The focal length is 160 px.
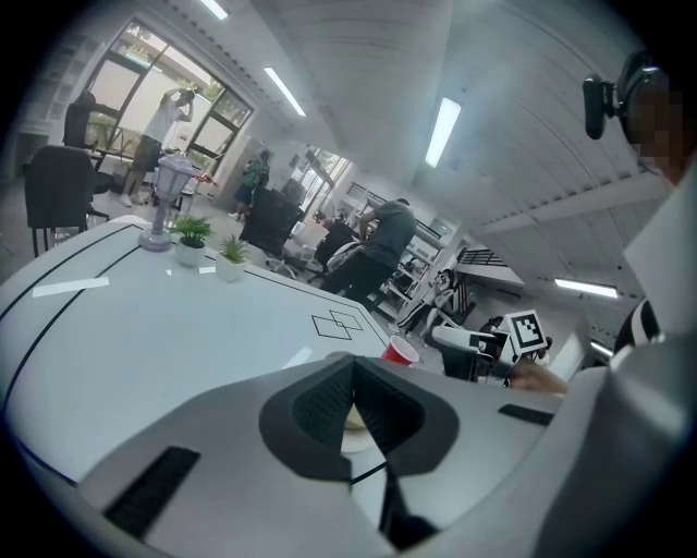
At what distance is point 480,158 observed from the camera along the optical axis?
5.113 feet

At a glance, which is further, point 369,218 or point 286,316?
point 369,218

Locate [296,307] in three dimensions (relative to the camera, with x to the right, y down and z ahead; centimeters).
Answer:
(-12.7, 6.9, 37.4)

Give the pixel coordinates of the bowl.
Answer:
[354, 416]

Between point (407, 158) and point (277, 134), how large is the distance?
10.861ft

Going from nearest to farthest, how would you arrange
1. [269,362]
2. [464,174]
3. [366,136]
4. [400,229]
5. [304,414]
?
[304,414], [269,362], [400,229], [464,174], [366,136]

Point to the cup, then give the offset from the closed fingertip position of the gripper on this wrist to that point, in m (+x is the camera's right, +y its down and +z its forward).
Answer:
[400, 352], offset (0.088, 0.090, 0.187)

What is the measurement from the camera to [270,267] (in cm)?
215.8

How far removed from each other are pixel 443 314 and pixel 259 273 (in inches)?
138.22

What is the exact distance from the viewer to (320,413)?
71mm

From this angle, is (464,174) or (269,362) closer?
(269,362)

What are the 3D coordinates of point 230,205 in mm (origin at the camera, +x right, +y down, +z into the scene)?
(-2881, -1753, 3234)

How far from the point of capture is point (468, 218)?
309.7 cm

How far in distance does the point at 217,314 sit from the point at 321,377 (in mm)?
244

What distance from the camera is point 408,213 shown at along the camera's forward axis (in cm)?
140.2

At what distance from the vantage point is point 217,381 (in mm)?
139

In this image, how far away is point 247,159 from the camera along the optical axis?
2926mm

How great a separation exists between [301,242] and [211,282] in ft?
7.366

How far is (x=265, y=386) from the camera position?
0.224ft
